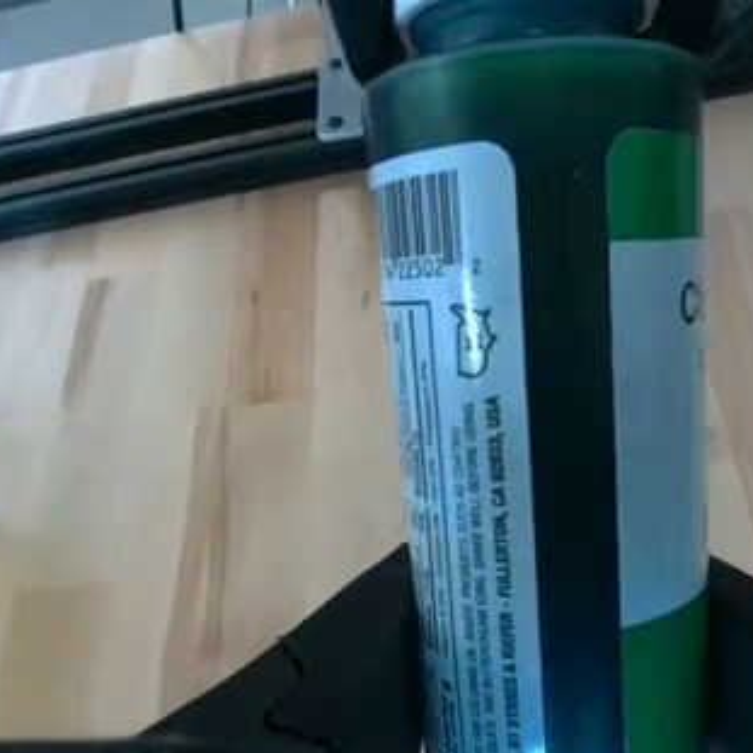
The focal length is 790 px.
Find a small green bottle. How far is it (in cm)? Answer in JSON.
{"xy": [533, 122], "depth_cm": 6.6}
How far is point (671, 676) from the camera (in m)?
0.080
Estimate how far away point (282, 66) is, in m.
0.487
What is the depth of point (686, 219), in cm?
7.3
